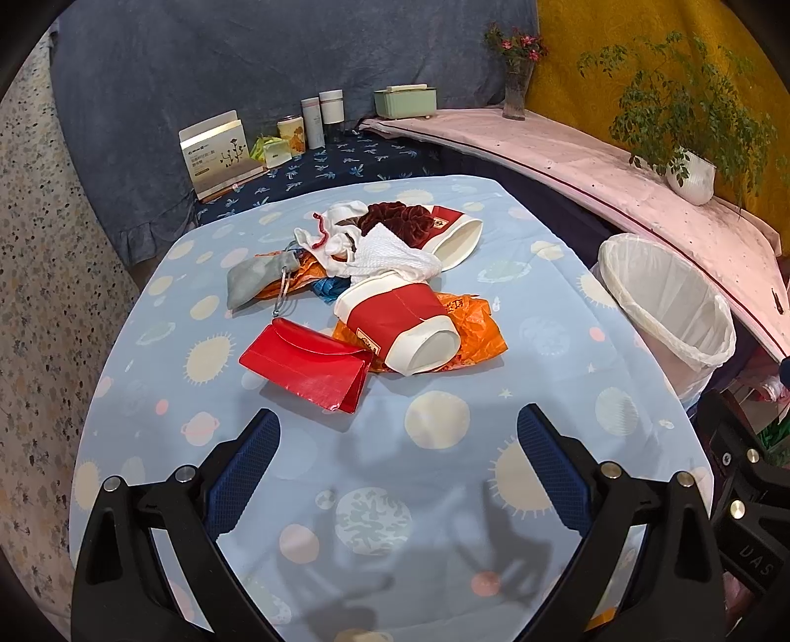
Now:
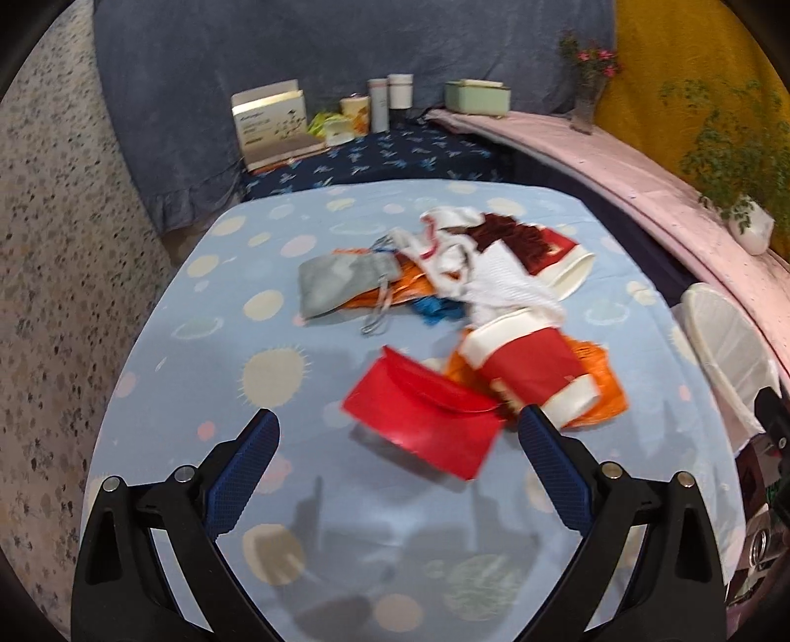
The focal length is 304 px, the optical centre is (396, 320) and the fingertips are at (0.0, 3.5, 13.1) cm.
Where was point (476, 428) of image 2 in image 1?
[340, 368]
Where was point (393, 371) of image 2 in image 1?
[279, 334]
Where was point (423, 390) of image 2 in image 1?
[299, 344]
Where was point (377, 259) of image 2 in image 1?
[284, 255]
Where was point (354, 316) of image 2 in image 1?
[270, 304]
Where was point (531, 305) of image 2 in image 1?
[395, 267]
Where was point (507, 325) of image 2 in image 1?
[370, 286]
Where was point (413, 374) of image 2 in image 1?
[293, 333]
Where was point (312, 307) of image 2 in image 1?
[235, 299]
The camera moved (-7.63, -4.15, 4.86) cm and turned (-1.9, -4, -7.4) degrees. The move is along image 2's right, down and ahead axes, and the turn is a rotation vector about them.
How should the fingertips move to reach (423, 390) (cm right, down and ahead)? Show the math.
Match in image 1: (299, 344)
Lens distortion: small
Corrected for the turn = (299, 344) rotated by (1.9, 4, 7.4) degrees = (320, 322)
Disparity in x = 320 − 423 = -103 px
Pixels from centre = 320 − 396 = -76 px
Depth = (focal length × move right − pixels from centre × move ahead) ÷ disparity = (304 × (-7.63) − (-76) × 4.86) ÷ (-103) = (-2319.52 − (-369.36)) ÷ (-103) = -1950.16 ÷ (-103) = 18.9 cm
Right of the camera = (x − centre x) × depth ÷ focal length = (423 − 396) × 18.9 ÷ 304 = 1.7 cm
Down from the camera = (y − centre y) × depth ÷ focal length = (390 − 320) × 18.9 ÷ 304 = 4.4 cm
Offset = (right, down, depth) − fingertips = (1.7, 4.4, 18.9) − (0.0, 3.5, 13.1) = (1.7, 0.9, 5.8) cm
Between the fingers? no
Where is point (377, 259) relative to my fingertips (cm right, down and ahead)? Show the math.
Match in image 1: (284, 255)
Lens distortion: too large to triangulate
Depth ≈ 28.0 cm
Right of the camera ≈ -1.7 cm
Down from the camera ≈ -5.8 cm
Offset = (right, down, depth) − fingertips = (-1.7, -5.8, 28.0) − (0.0, 3.5, 13.1) = (-1.7, -9.3, 14.9) cm
Between the fingers? no
